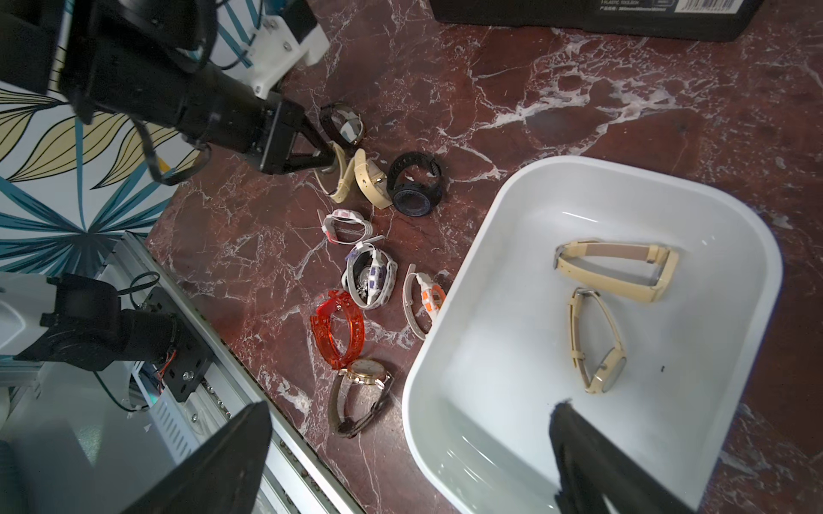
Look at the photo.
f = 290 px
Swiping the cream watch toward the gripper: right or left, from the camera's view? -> Right.
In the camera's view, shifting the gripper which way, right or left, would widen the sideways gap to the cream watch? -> Right.
